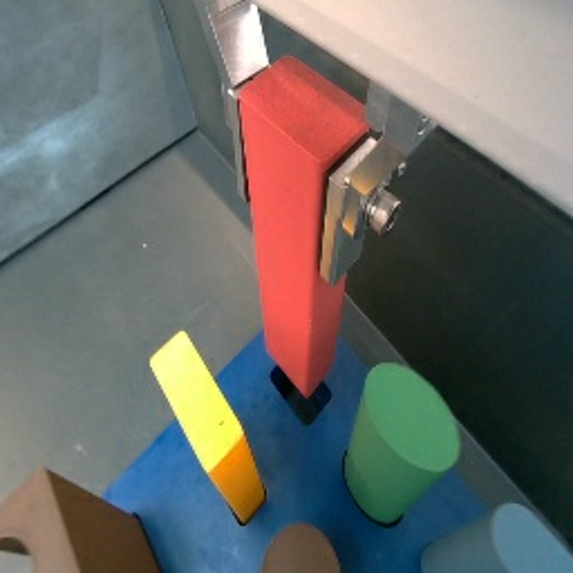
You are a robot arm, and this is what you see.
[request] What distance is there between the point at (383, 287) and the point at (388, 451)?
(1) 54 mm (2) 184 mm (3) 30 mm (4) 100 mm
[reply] 2
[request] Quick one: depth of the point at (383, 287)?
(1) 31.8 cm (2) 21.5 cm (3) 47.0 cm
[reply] 1
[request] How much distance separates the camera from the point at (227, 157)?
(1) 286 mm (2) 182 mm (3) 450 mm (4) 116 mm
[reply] 3
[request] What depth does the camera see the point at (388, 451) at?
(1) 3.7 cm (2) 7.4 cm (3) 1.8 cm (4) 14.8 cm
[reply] 4
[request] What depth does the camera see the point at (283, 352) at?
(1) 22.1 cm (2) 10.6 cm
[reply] 1
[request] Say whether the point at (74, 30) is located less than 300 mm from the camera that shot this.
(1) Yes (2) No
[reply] 2
